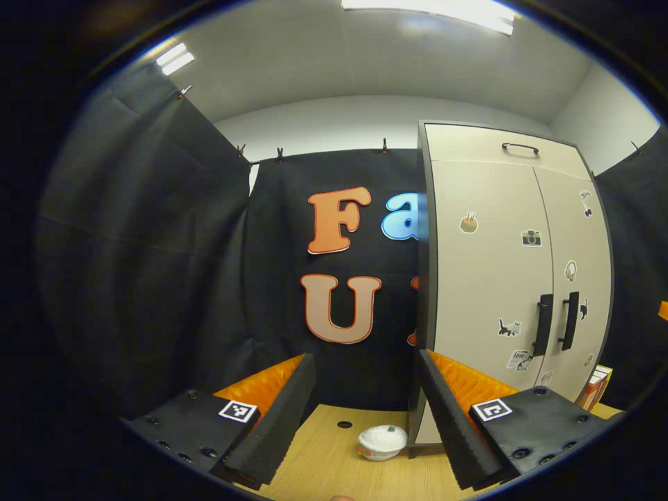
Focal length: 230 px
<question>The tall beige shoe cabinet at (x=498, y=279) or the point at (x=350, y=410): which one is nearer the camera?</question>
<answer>The tall beige shoe cabinet at (x=498, y=279).</answer>
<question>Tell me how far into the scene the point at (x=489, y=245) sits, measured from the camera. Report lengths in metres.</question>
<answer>0.413 metres.</answer>
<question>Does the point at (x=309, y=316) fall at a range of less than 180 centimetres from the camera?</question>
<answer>Yes.</answer>
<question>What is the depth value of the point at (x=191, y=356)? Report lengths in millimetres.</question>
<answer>595 millimetres.</answer>
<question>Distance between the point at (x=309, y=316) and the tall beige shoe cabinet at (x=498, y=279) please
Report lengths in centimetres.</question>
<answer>75.5 centimetres.</answer>
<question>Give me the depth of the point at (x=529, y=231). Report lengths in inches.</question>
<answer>15.0 inches.</answer>
